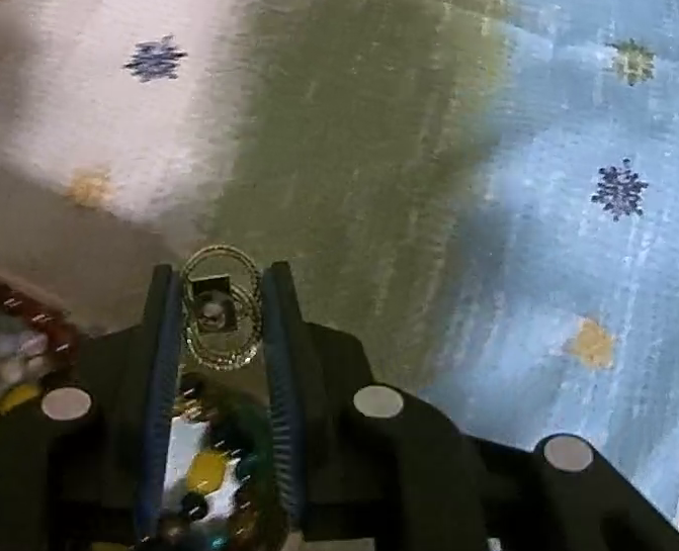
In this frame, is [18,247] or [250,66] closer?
[18,247]

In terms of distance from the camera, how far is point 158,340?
94mm

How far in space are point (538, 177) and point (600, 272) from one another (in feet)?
0.140

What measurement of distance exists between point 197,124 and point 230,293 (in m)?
0.118

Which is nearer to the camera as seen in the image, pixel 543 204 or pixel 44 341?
pixel 44 341

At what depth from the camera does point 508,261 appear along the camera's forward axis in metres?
0.216

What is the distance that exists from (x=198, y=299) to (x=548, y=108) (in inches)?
6.59

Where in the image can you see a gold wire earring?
(219, 310)

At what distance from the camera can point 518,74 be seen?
0.759ft

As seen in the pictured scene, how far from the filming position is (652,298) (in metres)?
0.215

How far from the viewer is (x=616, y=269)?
217 mm

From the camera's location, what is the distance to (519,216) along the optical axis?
0.722 feet

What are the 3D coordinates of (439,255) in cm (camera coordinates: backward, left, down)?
(-21.5, -3.5, -0.6)

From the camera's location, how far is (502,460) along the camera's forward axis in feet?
0.271

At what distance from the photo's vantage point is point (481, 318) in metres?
0.212

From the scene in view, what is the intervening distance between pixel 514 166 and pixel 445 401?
0.088 metres

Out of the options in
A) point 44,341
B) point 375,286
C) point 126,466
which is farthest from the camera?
point 375,286

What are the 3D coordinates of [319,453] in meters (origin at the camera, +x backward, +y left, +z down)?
(-0.079, 0.002, 0.023)
